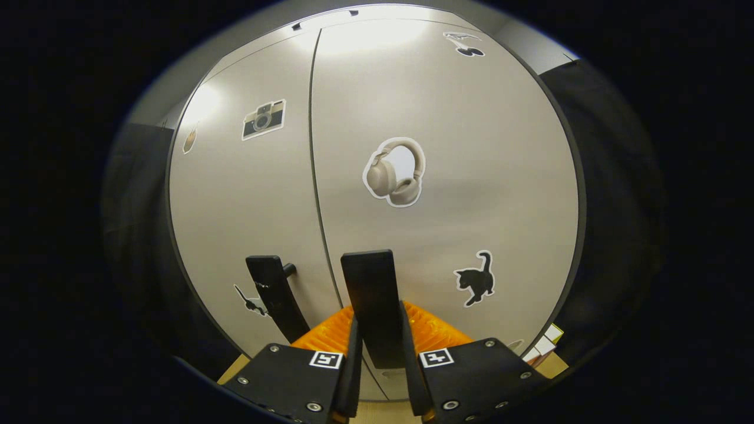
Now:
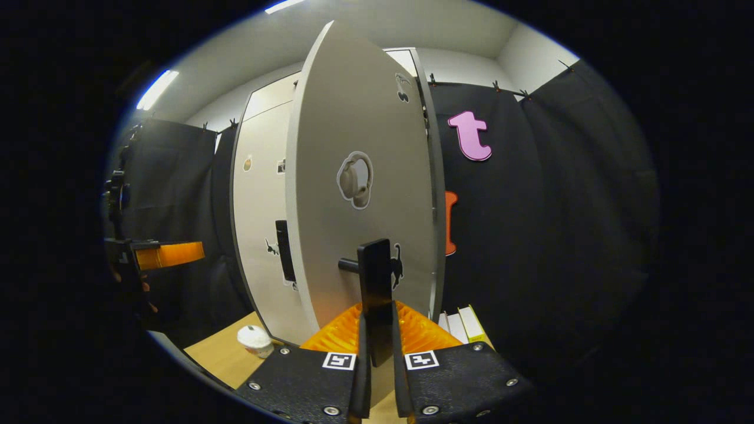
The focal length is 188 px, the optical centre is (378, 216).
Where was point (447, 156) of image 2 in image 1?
hidden
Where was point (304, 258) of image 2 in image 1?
moved
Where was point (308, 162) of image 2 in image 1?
moved
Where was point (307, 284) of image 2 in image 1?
moved
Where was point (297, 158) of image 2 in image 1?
moved
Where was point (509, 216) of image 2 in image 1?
hidden
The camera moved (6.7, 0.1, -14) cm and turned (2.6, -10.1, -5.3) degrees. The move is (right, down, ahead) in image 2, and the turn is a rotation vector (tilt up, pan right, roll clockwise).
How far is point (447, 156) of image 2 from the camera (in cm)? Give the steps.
Match in image 1: hidden, so can't triangulate
Estimated depth ~ 67.8 cm
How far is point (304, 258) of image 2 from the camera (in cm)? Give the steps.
Match in image 1: it moved, so can't triangulate
Estimated depth ~ 12.5 cm
